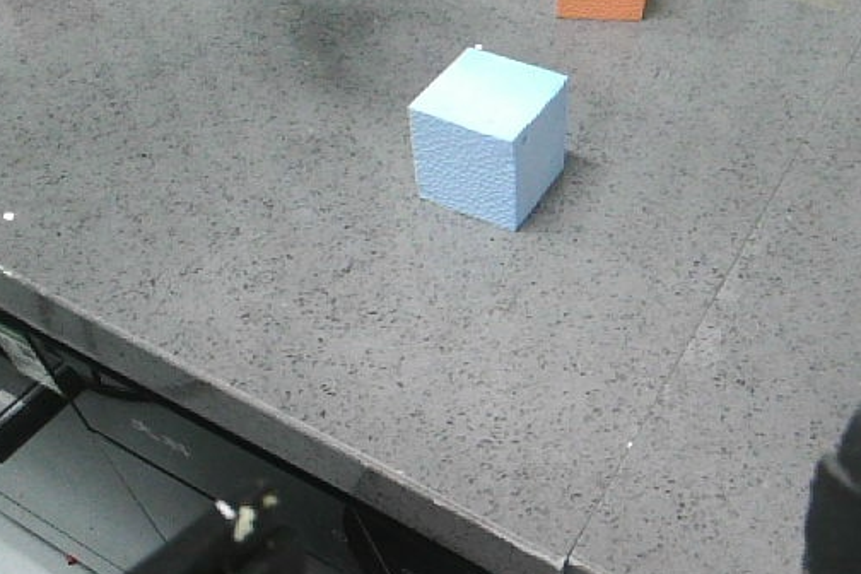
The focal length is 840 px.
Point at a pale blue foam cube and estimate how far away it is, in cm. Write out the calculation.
Location: (489, 122)
Opposite edges: (462, 213), (510, 58)
Size in the image = √((510 - 462)² + (213 - 58)²) = 162 px
Real size ≈ 8.3 cm
Distance = focal length × real size / size in the image = 840 × 8.3 / 162 = 43.0 cm
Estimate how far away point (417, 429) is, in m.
0.358
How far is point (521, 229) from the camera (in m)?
0.440
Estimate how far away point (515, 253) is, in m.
0.429
